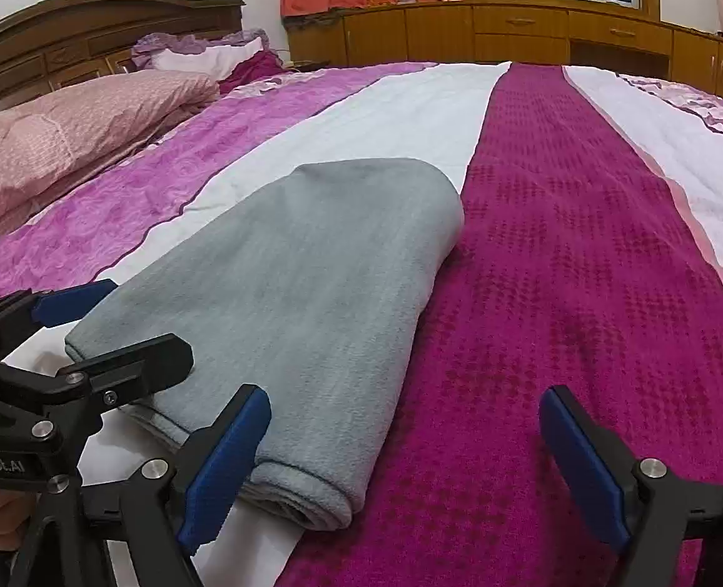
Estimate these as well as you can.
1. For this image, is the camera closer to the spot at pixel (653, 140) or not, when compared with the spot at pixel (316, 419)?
Nope
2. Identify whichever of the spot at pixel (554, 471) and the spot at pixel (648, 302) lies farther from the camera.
The spot at pixel (648, 302)
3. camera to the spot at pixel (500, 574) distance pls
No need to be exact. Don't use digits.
Eighty-five millimetres
